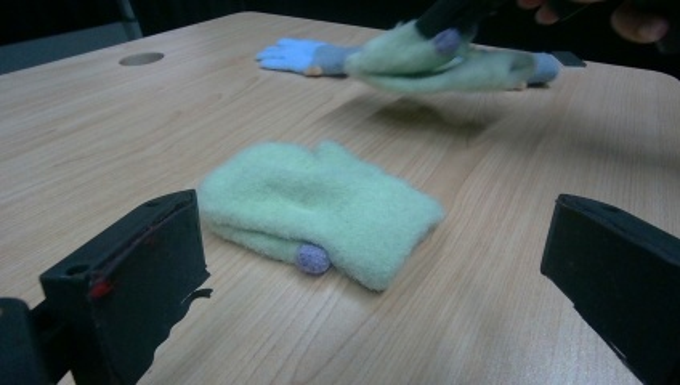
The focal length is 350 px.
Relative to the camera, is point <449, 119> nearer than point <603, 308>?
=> no
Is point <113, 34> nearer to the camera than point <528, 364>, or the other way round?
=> point <528, 364>
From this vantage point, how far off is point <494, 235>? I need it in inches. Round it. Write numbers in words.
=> seven inches
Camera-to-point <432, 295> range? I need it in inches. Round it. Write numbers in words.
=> six inches
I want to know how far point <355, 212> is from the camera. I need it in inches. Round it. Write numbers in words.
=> six inches
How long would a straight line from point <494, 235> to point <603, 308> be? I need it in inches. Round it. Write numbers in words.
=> four inches
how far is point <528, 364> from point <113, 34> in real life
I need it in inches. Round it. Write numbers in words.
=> seventy-one inches
